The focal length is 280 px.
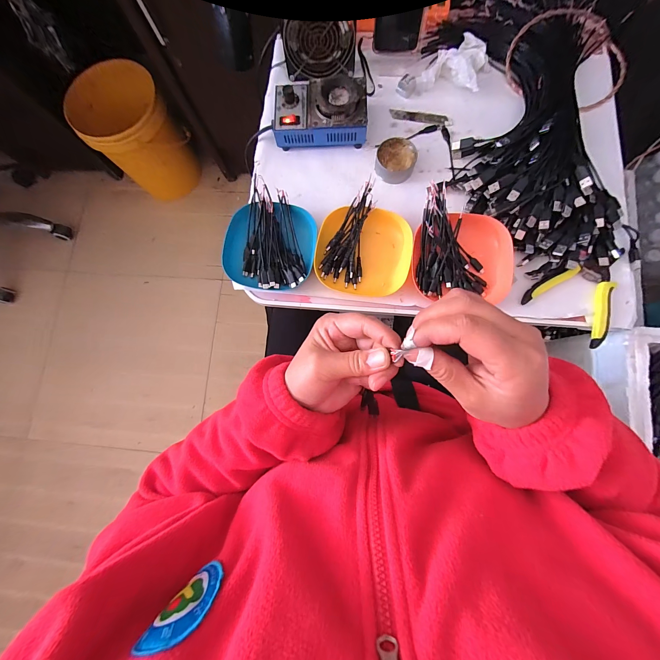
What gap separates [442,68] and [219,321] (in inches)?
34.88

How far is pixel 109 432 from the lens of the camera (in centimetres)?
100.7

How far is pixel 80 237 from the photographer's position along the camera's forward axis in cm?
107.3

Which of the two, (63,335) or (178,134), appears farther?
(63,335)

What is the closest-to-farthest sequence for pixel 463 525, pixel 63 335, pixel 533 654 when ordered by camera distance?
1. pixel 533 654
2. pixel 463 525
3. pixel 63 335

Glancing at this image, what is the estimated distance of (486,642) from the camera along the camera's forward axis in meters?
0.140

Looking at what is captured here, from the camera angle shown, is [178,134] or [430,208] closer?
[430,208]

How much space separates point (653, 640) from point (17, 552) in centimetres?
155.6

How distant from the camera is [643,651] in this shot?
13.7 centimetres

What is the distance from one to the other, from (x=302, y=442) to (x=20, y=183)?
1575mm

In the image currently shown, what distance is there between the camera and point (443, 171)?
1.533 feet

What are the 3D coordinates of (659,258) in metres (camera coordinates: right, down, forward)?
(0.838, -0.181, 0.720)

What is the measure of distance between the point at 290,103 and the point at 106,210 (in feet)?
3.305

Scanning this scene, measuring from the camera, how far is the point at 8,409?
0.961 m

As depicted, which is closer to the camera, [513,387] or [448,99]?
[513,387]

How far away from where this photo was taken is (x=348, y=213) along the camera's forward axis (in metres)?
0.434

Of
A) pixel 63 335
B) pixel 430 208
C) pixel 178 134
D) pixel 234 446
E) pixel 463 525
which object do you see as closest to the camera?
pixel 463 525

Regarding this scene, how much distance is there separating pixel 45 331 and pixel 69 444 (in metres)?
0.423

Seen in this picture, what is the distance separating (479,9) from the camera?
506mm

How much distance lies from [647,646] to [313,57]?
0.727m

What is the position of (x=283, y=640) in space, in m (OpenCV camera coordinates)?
(-0.024, 0.158, 0.144)

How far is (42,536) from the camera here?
962 mm

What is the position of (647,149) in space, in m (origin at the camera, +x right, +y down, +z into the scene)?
(0.778, -0.443, 0.693)
